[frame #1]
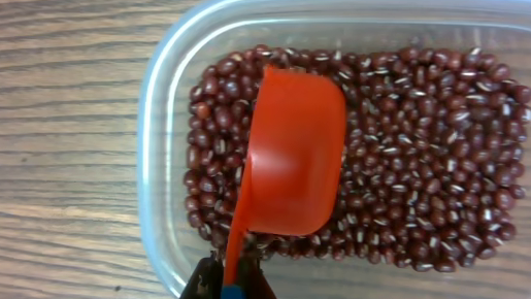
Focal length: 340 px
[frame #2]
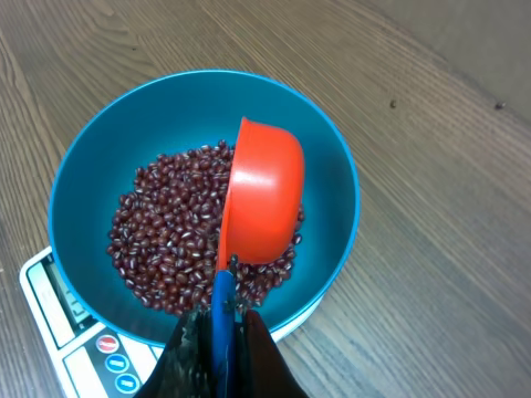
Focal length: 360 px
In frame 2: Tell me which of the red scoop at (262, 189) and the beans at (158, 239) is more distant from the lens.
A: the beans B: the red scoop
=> A
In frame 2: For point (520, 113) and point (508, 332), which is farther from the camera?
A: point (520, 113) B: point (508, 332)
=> A
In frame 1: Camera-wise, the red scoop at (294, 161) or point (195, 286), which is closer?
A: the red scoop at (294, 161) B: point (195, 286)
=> B
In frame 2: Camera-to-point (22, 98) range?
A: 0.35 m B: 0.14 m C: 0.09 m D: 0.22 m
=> A
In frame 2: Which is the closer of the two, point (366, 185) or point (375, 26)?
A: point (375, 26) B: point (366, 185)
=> B
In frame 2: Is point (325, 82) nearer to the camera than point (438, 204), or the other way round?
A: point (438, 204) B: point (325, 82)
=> A
